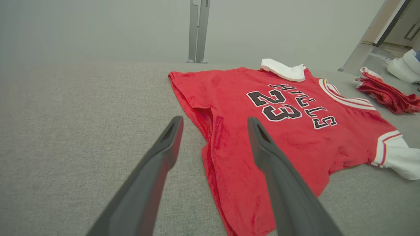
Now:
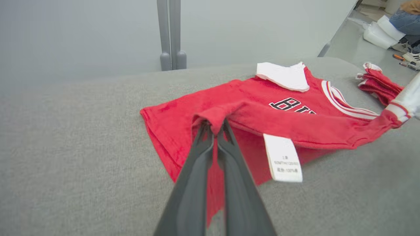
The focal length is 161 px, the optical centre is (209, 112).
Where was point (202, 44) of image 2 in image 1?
[222, 56]
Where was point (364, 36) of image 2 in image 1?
[387, 69]
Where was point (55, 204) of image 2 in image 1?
[103, 111]
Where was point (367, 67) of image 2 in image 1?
[363, 71]
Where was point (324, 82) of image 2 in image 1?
[321, 79]
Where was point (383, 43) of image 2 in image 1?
[408, 77]
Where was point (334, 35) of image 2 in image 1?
[347, 60]
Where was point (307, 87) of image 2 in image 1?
[302, 78]
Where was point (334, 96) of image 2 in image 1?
[329, 88]
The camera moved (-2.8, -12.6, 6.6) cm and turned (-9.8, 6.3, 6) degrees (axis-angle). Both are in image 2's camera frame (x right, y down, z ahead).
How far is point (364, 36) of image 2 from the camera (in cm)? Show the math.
Match in image 1: (387, 69)
Lens distortion: too large to triangulate
Depth ≈ 209.8 cm
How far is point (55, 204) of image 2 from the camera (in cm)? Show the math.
Match in image 1: (103, 111)
Lens distortion: too large to triangulate
Depth ≈ 16.8 cm
